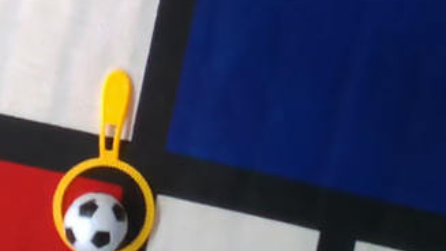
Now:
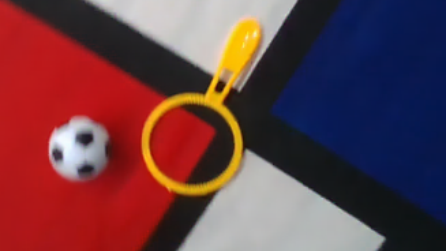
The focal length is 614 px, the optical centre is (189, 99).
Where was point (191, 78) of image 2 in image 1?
[80, 144]
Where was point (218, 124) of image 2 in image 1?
[121, 179]
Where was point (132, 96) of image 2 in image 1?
[32, 180]
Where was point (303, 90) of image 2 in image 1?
[189, 118]
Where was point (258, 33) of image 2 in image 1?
[127, 81]
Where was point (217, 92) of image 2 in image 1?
[108, 149]
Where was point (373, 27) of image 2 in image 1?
[230, 38]
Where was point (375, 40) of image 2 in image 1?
[237, 48]
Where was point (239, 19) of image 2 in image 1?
[105, 74]
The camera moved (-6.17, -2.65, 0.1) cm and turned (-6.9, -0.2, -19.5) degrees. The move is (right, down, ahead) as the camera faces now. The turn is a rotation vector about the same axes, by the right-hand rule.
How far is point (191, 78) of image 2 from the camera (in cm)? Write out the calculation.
Same point in image 1: (80, 144)
Lens distortion: small
Corrected for the turn = (80, 144) rotated by (6.9, 0.2, 19.5) degrees = (86, 33)
Disparity in x = 86 − 191 = -105 px
Pixels from centre = 86 − 189 = -103 px
Depth = (focal length × move right − pixels from centre × move ahead) ÷ disparity = (614 × (-6.17) − (-103) × 0.1) ÷ (-105) = (-3788.38 − (-10.3)) ÷ (-105) = -3778.08 ÷ (-105) = 36.0 cm
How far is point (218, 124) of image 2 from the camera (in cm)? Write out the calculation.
Same point in image 1: (121, 179)
Lens distortion: small
Corrected for the turn = (121, 179) rotated by (6.9, 0.2, 19.5) degrees = (113, 79)
Disparity in x = 113 − 218 = -105 px
Pixels from centre = 113 − 189 = -76 px
Depth = (focal length × move right − pixels from centre × move ahead) ÷ disparity = (614 × (-6.17) − (-76) × 0.1) ÷ (-105) = (-3788.38 − (-7.6)) ÷ (-105) = -3780.78 ÷ (-105) = 36.0 cm
